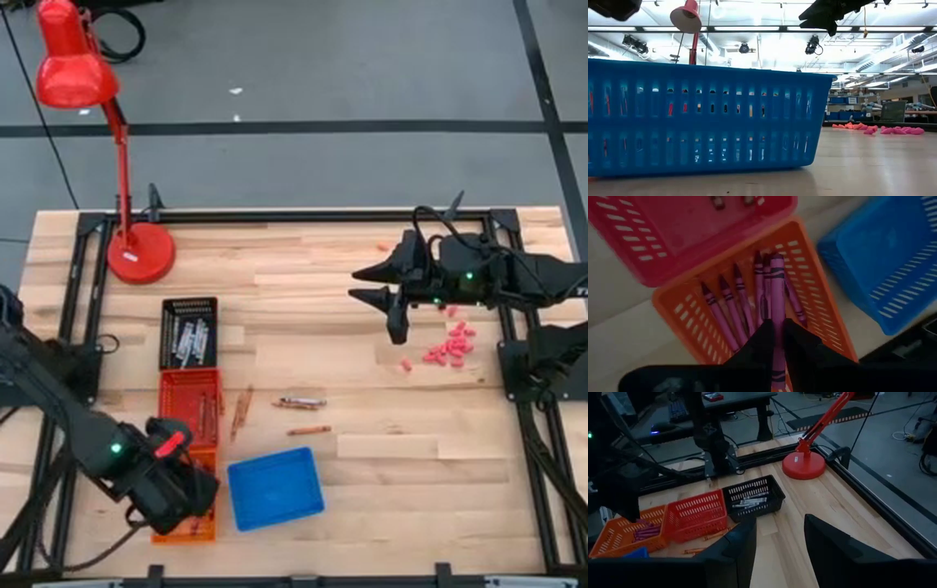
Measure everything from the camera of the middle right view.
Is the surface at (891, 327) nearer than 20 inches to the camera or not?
Yes.
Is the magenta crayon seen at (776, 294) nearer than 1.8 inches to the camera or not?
No.
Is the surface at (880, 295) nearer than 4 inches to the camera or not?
No.
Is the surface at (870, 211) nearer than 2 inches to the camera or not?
No.
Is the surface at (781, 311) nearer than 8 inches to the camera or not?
Yes.
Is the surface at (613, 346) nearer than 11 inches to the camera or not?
Yes.
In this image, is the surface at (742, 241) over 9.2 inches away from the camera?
No.
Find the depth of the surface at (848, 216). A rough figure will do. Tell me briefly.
Measured from the camera, the surface at (848, 216) is 7 inches away.
